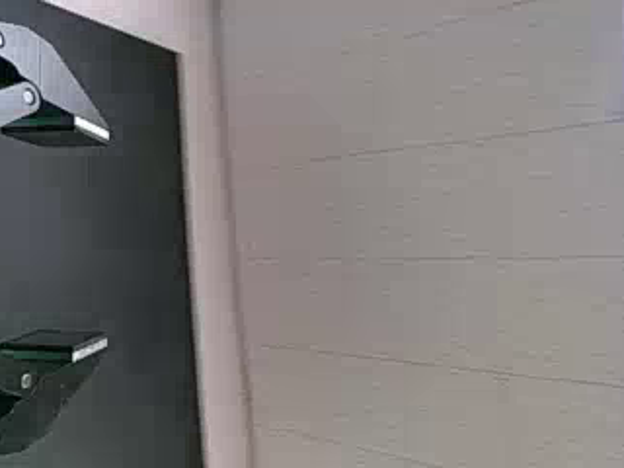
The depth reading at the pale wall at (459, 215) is 109.3 centimetres.
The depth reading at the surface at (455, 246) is 110.3 centimetres.
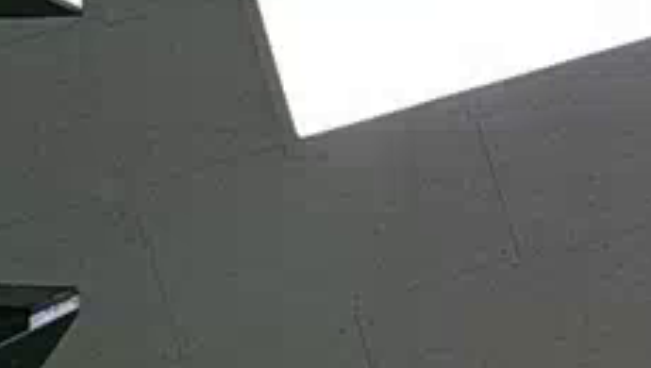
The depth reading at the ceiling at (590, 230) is 103.2 centimetres.
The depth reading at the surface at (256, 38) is 102.4 centimetres.
